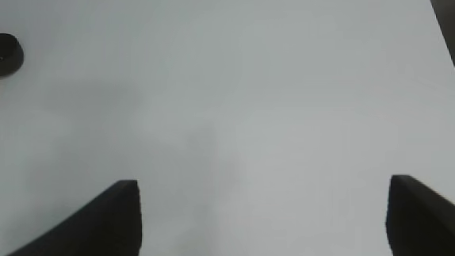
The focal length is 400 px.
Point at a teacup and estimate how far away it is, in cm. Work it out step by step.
Location: (8, 53)
Edge pixels: (11, 35), (11, 74)
Size in pixels = 74 − 35 = 39 px
Real size ≈ 4.2 cm
Depth = focal length × real size / size in pixels = 400 × 4.2 / 39 = 43.1 cm
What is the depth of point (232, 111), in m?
0.410
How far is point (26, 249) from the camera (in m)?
0.081
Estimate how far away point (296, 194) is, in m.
0.362
